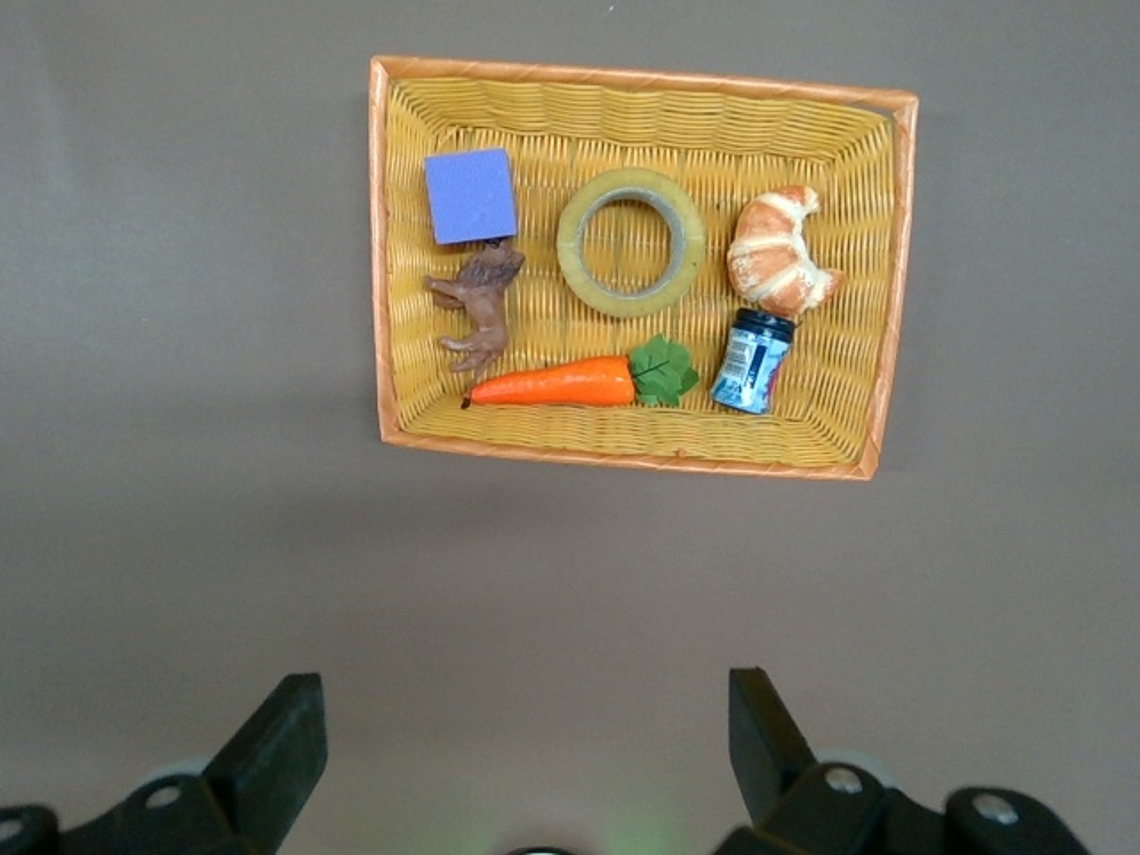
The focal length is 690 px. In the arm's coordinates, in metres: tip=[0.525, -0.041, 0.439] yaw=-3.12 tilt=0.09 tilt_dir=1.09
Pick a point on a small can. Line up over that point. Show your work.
Small can: pixel (761, 337)
Spot straight below the gripper: (576, 405)
Gap right in the picture ≈ 0.145 m
Gap up in the picture ≈ 0.057 m
Picture right, in the arm's axes = (cos(yaw), sin(yaw)) = (cos(-3.12), sin(-3.12)) = (-1.000, -0.022)
Picture up, in the arm's axes = (-sin(yaw), cos(yaw)) = (0.022, -1.000)
Move = gap right * picture right + gap up * picture up = 0.145 * (-1.000, -0.022) + 0.057 * (0.022, -1.000) = (-0.144, -0.060) m
New position = tip + move = (0.525, -0.041) + (-0.144, -0.060) = (0.381, -0.101) m
Length of the move = sqrt((-0.144)^2 + (-0.060)^2) = 0.156 m
Already lined up (within 0.02 m)? 0.156 >= 0.02, so no
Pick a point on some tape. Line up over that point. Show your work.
Tape: pixel (643, 186)
Spot straight below the gripper: (576, 405)
Gap right in the picture ≈ 0.053 m
Gap up in the picture ≈ 0.170 m
Picture right, in the arm's axes = (cos(yaw), sin(yaw)) = (cos(-3.12), sin(-3.12)) = (-1.000, -0.022)
Picture up, in the arm's axes = (-sin(yaw), cos(yaw)) = (0.022, -1.000)
Move = gap right * picture right + gap up * picture up = 0.053 * (-1.000, -0.022) + 0.170 * (0.022, -1.000) = (-0.049, -0.171) m
New position = tip + move = (0.525, -0.041) + (-0.049, -0.171) = (0.476, -0.212) m
Length of the move = sqrt((-0.049)^2 + (-0.171)^2) = 0.178 m
Already lined up (within 0.02 m)? 0.178 >= 0.02, so no
